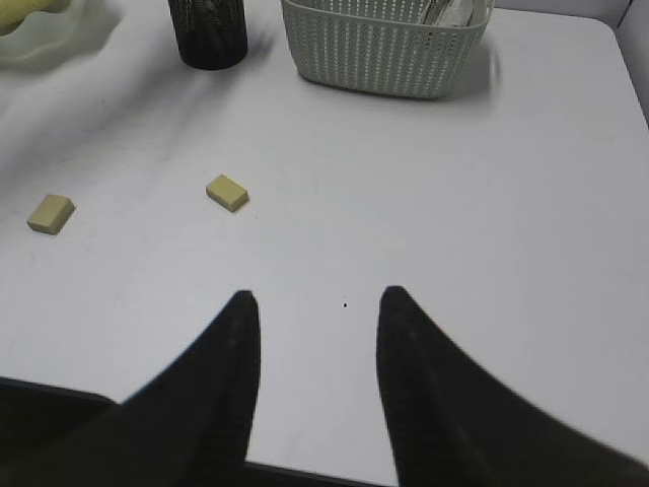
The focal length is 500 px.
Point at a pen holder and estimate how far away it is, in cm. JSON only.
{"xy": [208, 25], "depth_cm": 50.2}
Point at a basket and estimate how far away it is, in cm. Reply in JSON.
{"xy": [370, 46], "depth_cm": 45.6}
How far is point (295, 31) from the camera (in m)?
0.475
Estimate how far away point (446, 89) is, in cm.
49.7
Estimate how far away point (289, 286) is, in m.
0.372
